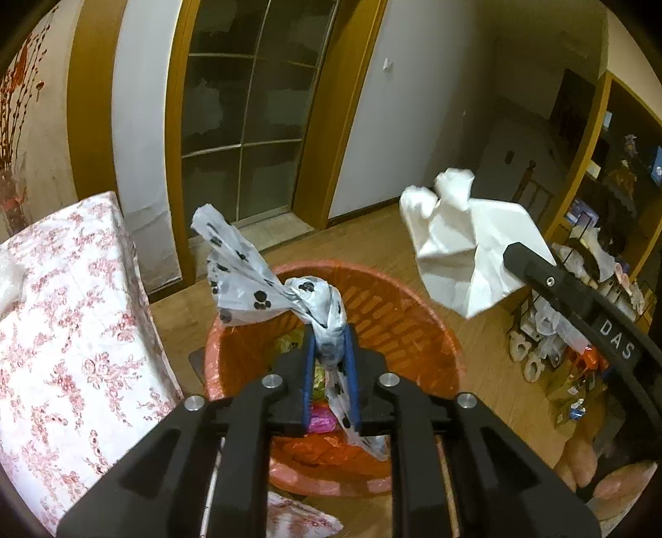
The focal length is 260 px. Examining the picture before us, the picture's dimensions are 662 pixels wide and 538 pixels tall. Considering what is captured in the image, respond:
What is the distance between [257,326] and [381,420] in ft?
0.83

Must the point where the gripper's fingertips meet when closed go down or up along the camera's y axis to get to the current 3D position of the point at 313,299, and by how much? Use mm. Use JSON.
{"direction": "up", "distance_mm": 21}

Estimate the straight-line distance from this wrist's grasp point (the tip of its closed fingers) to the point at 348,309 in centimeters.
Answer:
24.8

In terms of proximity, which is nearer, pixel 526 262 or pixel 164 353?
pixel 526 262

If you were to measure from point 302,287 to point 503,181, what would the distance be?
4745mm

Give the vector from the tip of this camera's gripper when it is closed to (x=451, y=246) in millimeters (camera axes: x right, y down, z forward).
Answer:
(69, -48, 0)

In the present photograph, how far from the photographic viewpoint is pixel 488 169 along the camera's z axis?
3.63m

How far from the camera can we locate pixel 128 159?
591 millimetres

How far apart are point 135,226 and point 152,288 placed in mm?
345

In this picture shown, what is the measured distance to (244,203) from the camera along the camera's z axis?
1494mm

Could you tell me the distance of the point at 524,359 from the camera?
4.035ft

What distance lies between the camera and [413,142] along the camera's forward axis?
2.01m

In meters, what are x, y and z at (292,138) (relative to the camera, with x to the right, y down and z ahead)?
(-0.232, -0.832, 1.442)

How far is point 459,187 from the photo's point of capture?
121 millimetres

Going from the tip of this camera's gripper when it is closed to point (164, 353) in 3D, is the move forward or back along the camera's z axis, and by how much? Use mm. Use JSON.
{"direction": "forward", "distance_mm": 117}

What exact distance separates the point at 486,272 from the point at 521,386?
1572 millimetres

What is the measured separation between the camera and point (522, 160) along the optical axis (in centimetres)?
319.9

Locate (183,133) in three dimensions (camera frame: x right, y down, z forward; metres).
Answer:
(-0.679, -0.641, 0.918)

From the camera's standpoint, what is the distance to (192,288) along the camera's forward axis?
3.765 ft

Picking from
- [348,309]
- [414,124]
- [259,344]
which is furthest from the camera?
[414,124]

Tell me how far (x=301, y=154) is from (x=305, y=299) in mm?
1655

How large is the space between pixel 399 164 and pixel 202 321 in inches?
77.25

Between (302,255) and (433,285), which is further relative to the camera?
(302,255)

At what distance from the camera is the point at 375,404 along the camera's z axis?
0.07 metres

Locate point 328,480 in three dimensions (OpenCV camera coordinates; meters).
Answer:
(-0.001, 0.160, 0.145)

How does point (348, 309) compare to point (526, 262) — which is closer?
point (526, 262)

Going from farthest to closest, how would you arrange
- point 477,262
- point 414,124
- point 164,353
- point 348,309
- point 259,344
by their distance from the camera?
point 414,124 > point 348,309 > point 259,344 > point 164,353 > point 477,262
